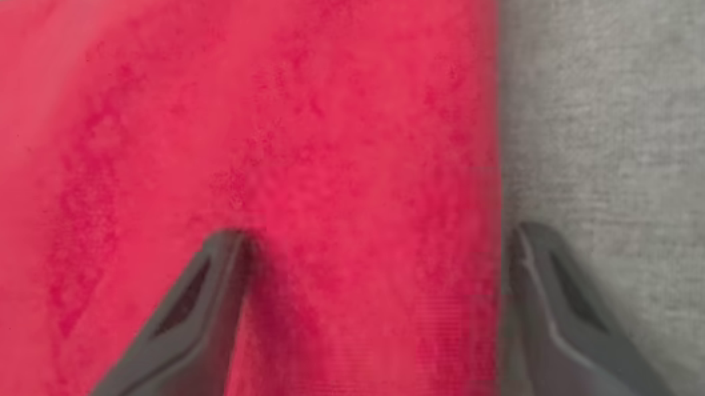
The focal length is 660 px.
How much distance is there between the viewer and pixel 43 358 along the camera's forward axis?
0.13 metres

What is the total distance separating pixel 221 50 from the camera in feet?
0.39

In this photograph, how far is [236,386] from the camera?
10.9cm

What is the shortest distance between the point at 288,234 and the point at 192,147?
1.05 inches

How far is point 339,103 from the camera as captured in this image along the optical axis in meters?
0.11

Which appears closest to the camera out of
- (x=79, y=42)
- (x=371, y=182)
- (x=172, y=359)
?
(x=172, y=359)

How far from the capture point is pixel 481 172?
0.10 meters

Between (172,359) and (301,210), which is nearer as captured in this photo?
(172,359)

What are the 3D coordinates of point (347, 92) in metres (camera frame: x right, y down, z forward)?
(-0.001, -0.017, 0.106)

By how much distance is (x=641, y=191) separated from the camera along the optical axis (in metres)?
0.09

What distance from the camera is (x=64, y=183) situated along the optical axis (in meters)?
0.13

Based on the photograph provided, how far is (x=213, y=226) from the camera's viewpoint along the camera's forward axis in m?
0.12

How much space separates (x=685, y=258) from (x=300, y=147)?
0.06 metres

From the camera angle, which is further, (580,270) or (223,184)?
(223,184)

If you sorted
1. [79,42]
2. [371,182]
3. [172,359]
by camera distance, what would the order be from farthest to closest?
[79,42] > [371,182] > [172,359]

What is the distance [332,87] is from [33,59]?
0.280 feet

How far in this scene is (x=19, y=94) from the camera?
0.15m

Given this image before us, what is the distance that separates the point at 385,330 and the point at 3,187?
3.57 inches

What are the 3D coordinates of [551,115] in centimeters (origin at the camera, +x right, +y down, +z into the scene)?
(2.9, -1.2, 9.5)

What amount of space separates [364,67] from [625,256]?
0.159ft

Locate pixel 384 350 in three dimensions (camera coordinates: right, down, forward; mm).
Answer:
(5, 22, 95)

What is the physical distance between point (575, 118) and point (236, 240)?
54mm
